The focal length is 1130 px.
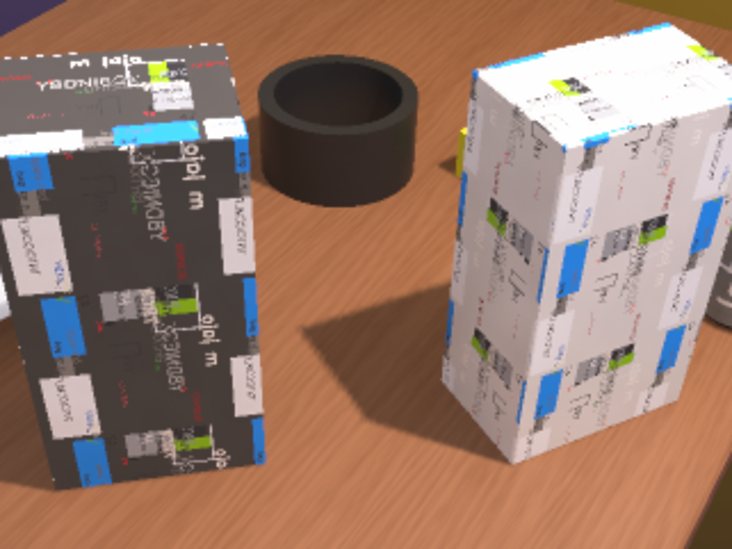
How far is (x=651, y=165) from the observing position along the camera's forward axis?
437 millimetres

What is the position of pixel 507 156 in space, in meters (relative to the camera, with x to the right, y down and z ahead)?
(0.055, -0.045, 0.446)

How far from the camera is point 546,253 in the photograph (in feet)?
1.44

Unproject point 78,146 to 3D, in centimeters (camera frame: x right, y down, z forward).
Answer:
(-9.9, -4.3, 39.6)

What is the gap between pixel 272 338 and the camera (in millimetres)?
577

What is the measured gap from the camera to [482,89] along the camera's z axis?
17.74 inches

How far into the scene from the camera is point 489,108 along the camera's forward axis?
1.475 ft

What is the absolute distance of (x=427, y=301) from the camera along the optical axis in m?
0.60

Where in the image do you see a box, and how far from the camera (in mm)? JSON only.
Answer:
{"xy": [126, 256], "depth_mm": 423}

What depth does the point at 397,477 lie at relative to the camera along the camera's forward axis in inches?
19.76

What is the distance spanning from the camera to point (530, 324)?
46.3cm

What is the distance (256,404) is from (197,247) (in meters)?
0.09
